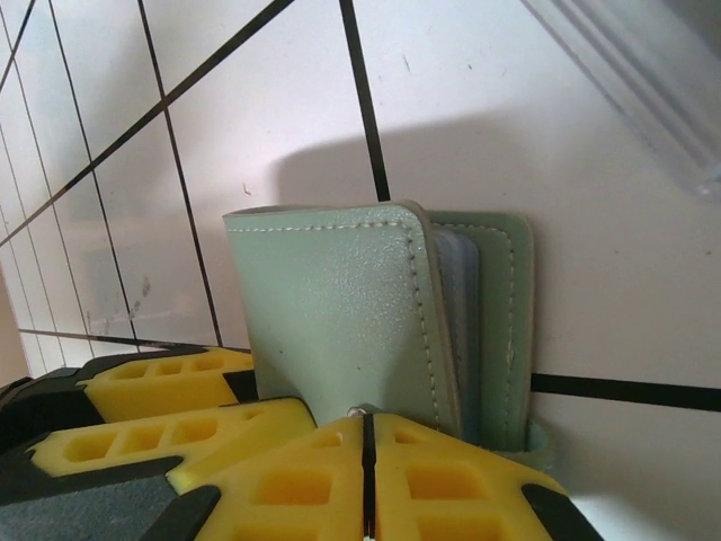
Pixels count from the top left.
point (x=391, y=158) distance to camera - 103 millimetres.
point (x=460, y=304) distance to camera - 86 millimetres.
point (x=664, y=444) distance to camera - 76 millimetres.
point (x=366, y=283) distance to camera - 85 millimetres.
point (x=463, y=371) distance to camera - 89 millimetres.
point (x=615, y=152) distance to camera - 72 millimetres.
